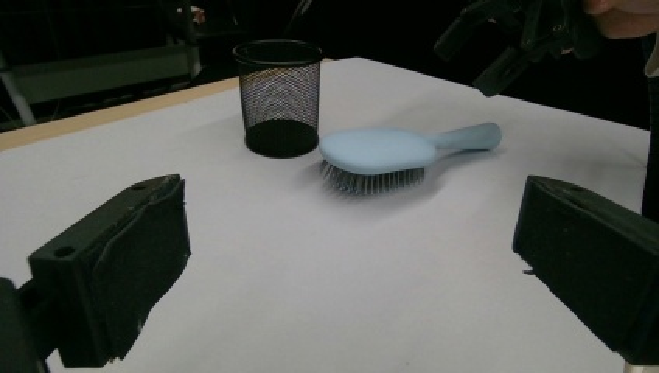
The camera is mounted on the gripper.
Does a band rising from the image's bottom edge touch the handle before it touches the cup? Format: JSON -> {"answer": "yes"}
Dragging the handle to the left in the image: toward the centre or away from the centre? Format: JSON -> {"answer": "toward the centre"}
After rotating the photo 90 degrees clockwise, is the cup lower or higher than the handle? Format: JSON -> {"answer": "higher"}
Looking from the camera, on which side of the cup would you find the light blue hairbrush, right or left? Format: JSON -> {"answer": "right"}
